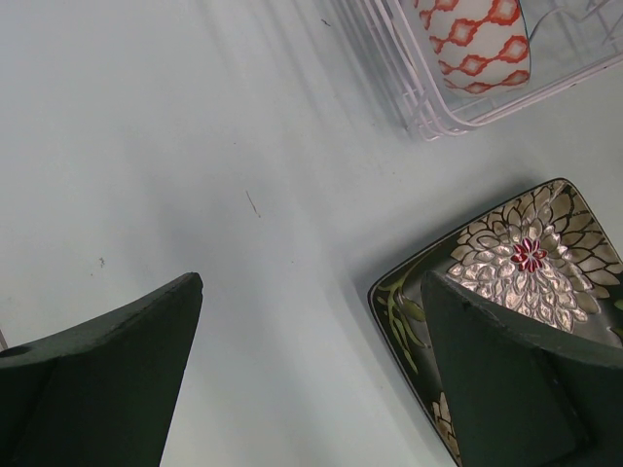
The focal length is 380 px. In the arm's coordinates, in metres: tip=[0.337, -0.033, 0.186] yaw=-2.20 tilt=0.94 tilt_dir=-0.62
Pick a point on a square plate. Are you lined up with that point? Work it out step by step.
Square plate: at (526, 259)
Going straight down, the gripper lands at: (317, 268)
Offset right in the picture ~ 0.179 m
Offset up in the picture ~ 0.006 m
Picture right, in the arm's axes = (cos(yaw), sin(yaw)) = (cos(-2.20), sin(-2.20)) = (-0.589, -0.808)
Picture up, in the arm's axes = (-sin(yaw), cos(yaw)) = (0.808, -0.589)
Move = offset right * picture right + offset up * picture up = 0.179 * (-0.589, -0.808) + 0.006 * (0.808, -0.589) = (-0.101, -0.148) m
Target = tip + move = (0.337, -0.033) + (-0.101, -0.148) = (0.236, -0.181) m
Length of the move = sqrt((-0.101)**2 + (-0.148)**2) = 0.179 m
Lined up (within 0.02 m)? 0.179 >= 0.02, so no
